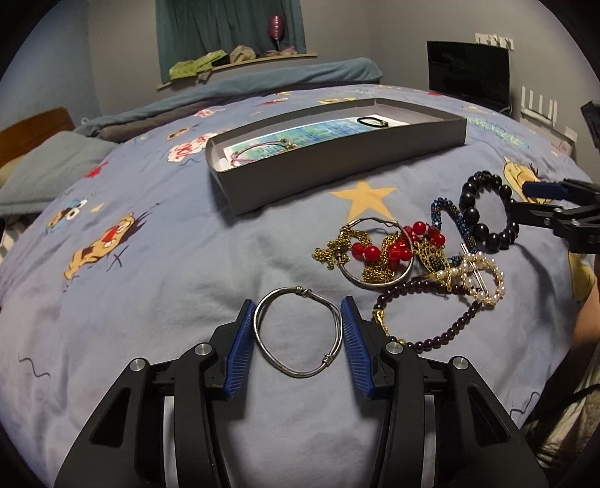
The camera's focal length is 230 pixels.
[request] I'm trying to tell which is farther from the camera, the surface at <355, 390> or the surface at <382, 168>.
[reply] surface at <382, 168>
[request] What's nearer the camera in this picture, the surface at <308, 335> or the surface at <303, 49>?
[reply] surface at <308, 335>
[request] How far is it from the surface at <355, 390> over to the surface at <382, 168> (centimeters)?
[reply] 17.5
[request] is the surface at <212, 286> nearer to camera compared to the surface at <340, 74>
[reply] yes
[request] What's the camera depth reading for the surface at <138, 306> (centimeters)?
[reply] 10.7
